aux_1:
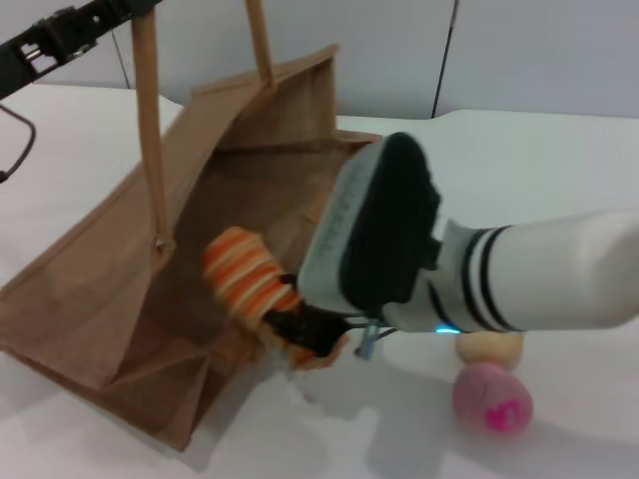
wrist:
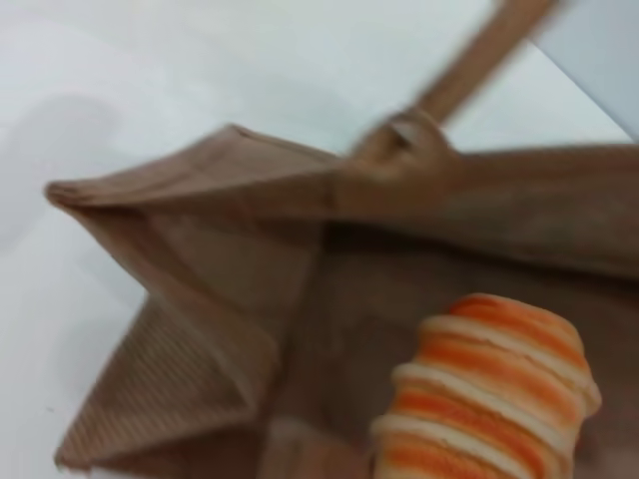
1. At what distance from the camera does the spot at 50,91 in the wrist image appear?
approximately 40.5 centimeters
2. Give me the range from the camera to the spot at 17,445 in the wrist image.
approximately 24.1 centimeters
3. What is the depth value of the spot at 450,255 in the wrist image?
approximately 34.4 centimeters
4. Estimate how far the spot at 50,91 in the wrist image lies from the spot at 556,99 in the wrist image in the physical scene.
approximately 37.6 centimeters
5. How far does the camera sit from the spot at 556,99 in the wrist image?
approximately 48.6 centimeters
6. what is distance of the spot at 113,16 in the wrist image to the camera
approximately 48.9 centimeters
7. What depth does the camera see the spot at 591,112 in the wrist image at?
approximately 48.1 centimeters
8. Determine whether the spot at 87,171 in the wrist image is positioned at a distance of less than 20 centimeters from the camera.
no
